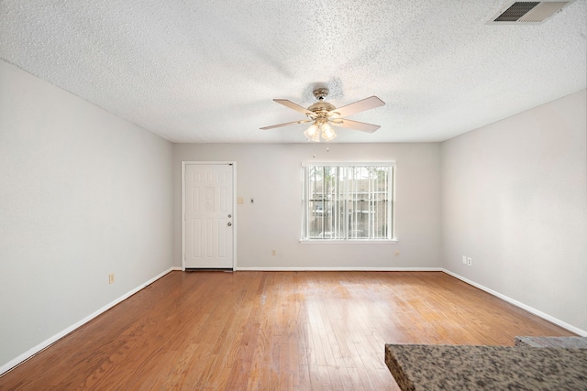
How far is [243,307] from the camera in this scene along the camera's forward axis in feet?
10.9

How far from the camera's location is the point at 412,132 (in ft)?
14.0

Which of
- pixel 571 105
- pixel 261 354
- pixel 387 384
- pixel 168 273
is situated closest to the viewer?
pixel 387 384

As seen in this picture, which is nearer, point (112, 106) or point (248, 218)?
point (112, 106)

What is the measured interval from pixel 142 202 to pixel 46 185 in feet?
5.25

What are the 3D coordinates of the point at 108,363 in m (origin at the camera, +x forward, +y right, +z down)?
(2.16, -1.49, 1.36)

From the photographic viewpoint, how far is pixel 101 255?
313 centimetres

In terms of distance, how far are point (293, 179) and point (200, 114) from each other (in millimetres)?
2132

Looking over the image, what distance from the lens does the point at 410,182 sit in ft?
16.5

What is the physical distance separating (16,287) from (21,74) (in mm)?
1731

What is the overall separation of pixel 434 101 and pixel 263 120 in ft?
6.73

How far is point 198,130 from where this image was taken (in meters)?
4.13

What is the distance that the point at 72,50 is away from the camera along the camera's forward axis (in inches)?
77.2

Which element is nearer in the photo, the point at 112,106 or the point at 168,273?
the point at 112,106

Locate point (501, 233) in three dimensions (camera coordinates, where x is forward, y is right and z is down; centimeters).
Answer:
(363, 281, 51)

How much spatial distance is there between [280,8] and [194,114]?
7.23 ft

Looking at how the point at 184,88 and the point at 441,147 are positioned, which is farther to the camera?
the point at 441,147

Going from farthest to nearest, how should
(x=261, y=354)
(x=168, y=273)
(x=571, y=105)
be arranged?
1. (x=168, y=273)
2. (x=571, y=105)
3. (x=261, y=354)

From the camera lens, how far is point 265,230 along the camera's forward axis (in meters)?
5.03

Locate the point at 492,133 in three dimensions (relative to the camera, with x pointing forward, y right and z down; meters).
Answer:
(3.75, 2.78, -0.87)

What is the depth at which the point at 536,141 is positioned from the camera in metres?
3.10

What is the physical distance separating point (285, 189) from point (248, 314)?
8.07 ft

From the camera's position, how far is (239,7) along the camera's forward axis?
1.53 meters
